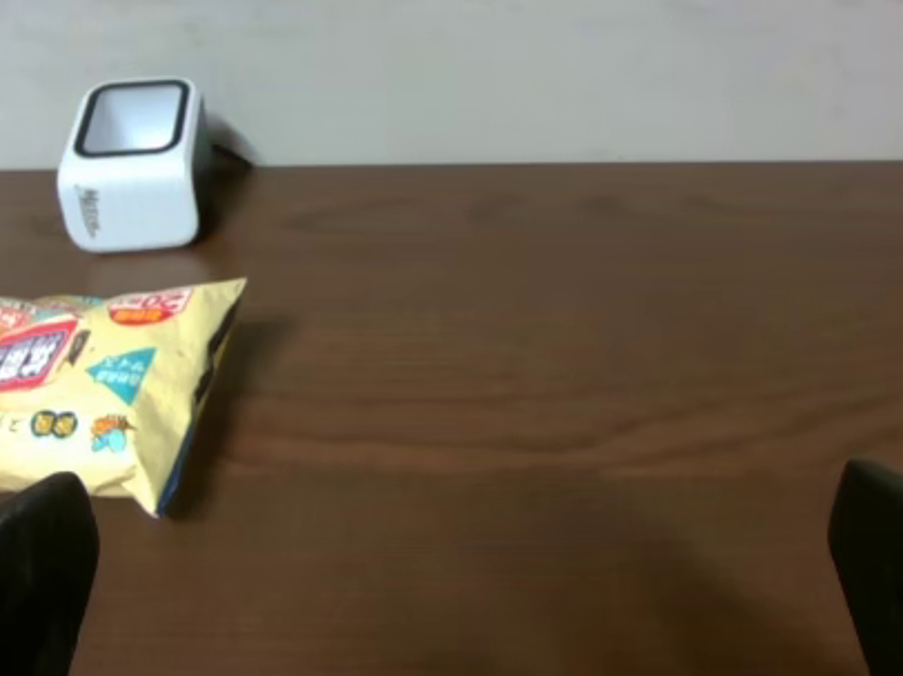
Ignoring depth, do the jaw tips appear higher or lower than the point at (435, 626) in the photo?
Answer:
higher
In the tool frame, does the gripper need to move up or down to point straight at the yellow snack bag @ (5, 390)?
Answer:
down
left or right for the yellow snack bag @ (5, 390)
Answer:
left
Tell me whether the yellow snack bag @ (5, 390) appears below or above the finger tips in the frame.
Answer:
above
